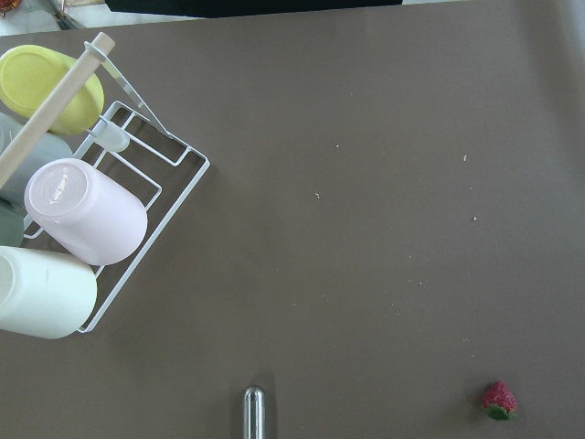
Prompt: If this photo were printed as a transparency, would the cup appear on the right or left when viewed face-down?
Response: Right.

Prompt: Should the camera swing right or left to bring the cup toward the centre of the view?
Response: Left.

